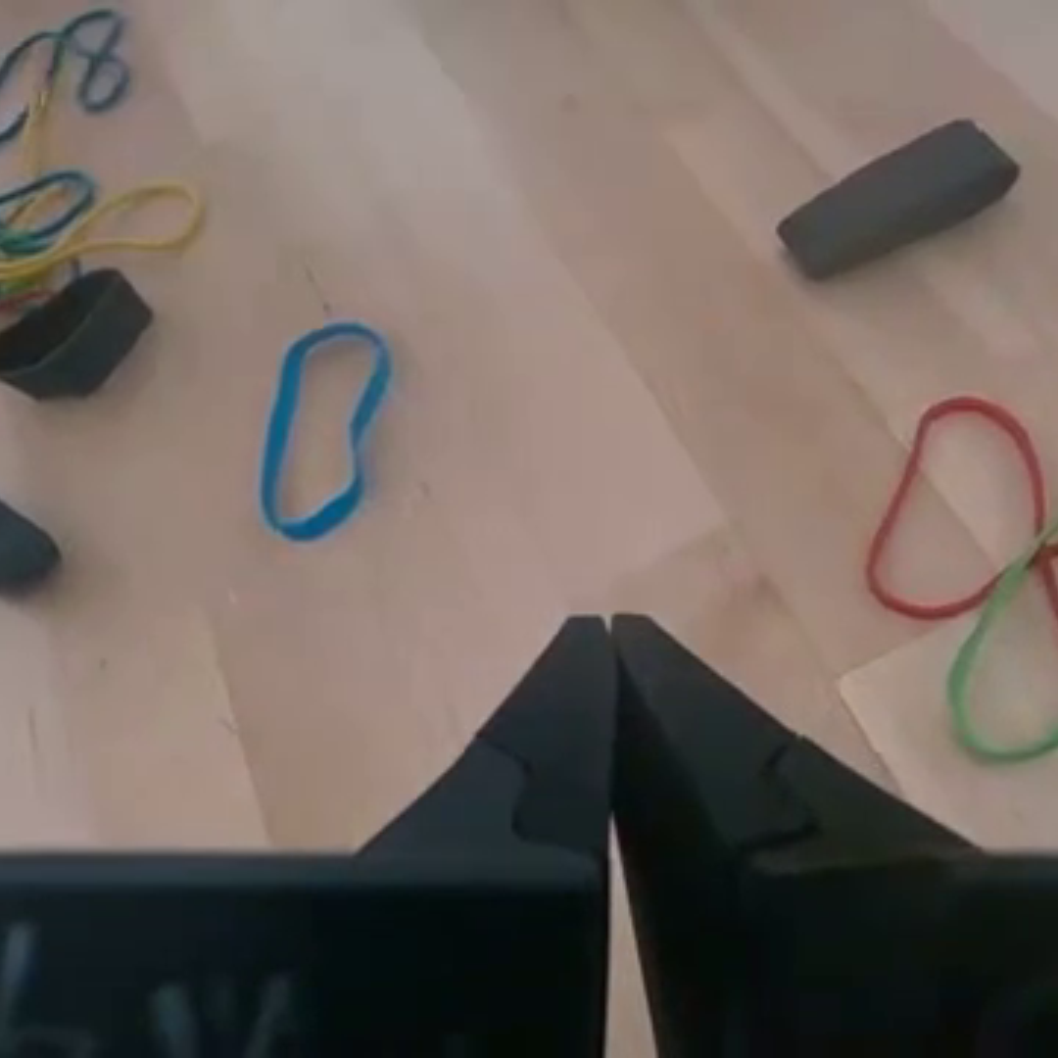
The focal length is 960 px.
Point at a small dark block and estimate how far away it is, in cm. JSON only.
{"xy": [944, 174], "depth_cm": 25.4}
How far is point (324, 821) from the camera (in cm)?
23.6
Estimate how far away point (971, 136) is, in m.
0.256
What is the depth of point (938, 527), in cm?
23.1
